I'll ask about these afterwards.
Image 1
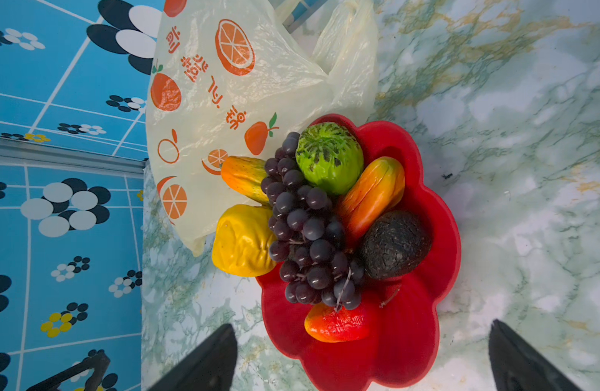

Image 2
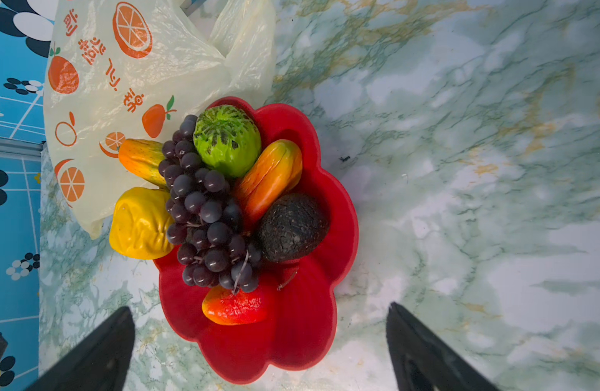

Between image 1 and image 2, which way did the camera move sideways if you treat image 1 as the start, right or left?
Right

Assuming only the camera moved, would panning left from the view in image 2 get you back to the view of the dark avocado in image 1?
Yes

